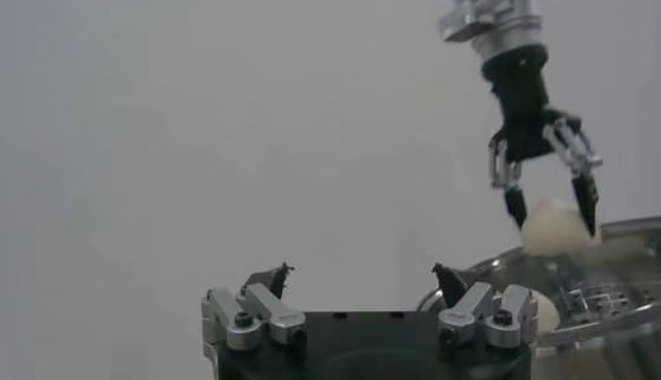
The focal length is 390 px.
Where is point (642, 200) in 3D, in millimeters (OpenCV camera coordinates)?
(605, 21, 737)

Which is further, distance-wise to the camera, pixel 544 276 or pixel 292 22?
pixel 292 22

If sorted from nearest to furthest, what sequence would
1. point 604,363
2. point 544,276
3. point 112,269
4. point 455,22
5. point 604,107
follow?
point 604,363, point 455,22, point 544,276, point 112,269, point 604,107

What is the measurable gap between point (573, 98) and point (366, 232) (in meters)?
0.483

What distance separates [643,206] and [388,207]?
50.6cm

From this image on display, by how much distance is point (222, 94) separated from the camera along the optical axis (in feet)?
2.217

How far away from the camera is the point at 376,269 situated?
68.5cm

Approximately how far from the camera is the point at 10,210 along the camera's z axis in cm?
64.1

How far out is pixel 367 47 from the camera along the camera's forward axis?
27.62 inches

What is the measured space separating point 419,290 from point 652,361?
44.4 centimetres

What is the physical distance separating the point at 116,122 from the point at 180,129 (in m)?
0.105

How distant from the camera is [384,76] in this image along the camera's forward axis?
70.2 centimetres

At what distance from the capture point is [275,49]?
687 mm

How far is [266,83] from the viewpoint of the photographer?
68.3 centimetres

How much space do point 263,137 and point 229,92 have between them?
0.098 metres

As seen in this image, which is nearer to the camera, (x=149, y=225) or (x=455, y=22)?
(x=455, y=22)

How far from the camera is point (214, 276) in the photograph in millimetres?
665

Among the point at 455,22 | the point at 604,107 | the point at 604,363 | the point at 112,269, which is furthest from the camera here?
the point at 604,107

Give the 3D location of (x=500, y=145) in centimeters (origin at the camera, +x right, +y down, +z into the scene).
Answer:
(18.0, -4.7, 40.8)

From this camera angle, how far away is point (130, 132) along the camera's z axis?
0.661m

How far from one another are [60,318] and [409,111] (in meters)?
0.679

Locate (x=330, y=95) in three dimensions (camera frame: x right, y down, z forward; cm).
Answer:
(0.0, -16.6, 69.2)

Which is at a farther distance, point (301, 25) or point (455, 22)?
point (301, 25)
